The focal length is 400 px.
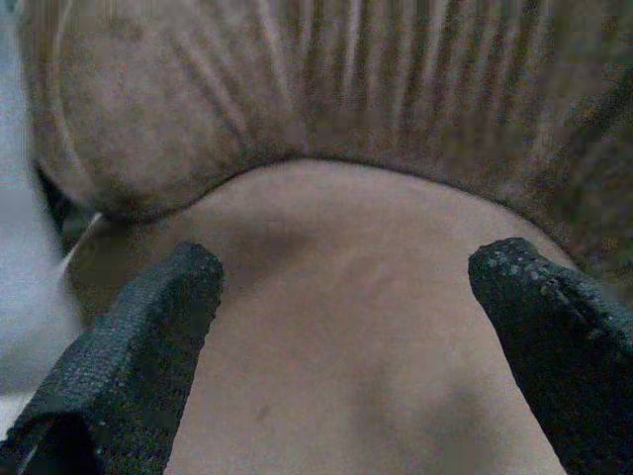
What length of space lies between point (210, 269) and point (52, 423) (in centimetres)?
4.7

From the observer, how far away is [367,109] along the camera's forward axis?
0.52 metres

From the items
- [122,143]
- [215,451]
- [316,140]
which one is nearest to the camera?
[215,451]

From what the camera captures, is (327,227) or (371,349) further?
(327,227)

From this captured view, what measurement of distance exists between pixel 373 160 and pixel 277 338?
0.981ft

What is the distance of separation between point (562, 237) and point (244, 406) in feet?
1.38

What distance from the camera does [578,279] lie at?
0.07 meters

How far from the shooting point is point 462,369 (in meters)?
0.39

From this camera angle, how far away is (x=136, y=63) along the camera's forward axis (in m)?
0.42

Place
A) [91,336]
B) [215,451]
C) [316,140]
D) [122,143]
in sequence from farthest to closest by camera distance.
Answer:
1. [316,140]
2. [122,143]
3. [215,451]
4. [91,336]

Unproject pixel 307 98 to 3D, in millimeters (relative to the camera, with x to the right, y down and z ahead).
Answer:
(-17, -179, 527)

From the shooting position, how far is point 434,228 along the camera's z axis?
19.84 inches

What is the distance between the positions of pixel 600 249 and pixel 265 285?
376mm

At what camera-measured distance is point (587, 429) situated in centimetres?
6.6

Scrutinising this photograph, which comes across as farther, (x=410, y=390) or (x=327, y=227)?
(x=327, y=227)

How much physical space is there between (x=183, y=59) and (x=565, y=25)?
40.6cm

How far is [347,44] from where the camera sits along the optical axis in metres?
0.48

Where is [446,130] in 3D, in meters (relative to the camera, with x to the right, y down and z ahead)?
(0.161, -0.131, 0.504)

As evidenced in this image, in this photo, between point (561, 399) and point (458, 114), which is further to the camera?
point (458, 114)

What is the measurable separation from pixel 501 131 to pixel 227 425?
1.439ft

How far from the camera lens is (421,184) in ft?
1.85

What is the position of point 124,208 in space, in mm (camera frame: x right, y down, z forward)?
(-247, -32, 500)

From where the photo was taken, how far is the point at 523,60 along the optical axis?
0.43 m
